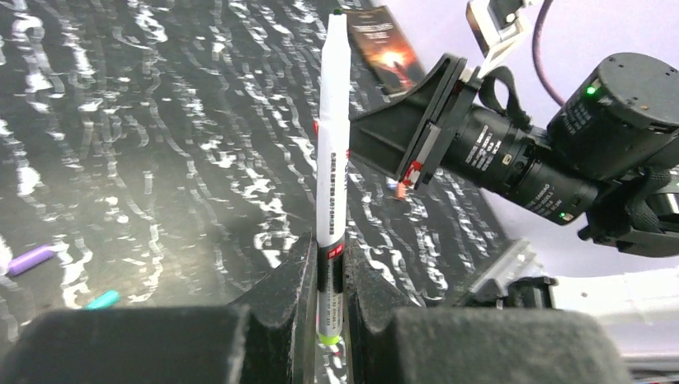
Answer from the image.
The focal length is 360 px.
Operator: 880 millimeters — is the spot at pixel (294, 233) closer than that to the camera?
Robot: yep
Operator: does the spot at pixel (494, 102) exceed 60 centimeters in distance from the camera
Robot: nope
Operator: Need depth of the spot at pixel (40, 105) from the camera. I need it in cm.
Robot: 34.7 centimeters
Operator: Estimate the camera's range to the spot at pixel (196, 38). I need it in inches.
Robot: 19.4 inches
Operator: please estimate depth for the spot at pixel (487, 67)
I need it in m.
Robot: 0.249 meters
